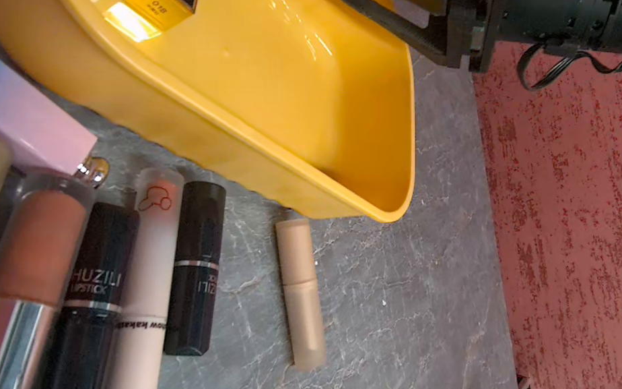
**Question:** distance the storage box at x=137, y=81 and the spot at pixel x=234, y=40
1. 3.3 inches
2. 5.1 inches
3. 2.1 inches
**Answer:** 2

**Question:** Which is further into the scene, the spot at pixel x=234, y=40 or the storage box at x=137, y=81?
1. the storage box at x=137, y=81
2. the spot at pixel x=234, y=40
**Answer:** 2

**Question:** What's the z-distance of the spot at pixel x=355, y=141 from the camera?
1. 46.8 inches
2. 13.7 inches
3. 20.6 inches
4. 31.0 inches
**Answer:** 2

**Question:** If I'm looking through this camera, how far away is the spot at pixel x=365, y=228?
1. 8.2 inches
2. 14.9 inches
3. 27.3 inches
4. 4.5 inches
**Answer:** 2

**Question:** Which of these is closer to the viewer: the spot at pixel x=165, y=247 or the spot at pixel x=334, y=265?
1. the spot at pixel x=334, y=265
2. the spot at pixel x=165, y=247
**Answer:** 2

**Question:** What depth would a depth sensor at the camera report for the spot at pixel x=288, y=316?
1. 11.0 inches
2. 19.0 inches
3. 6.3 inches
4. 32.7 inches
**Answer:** 1

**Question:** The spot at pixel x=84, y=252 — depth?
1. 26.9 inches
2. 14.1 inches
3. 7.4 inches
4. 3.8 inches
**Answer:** 3

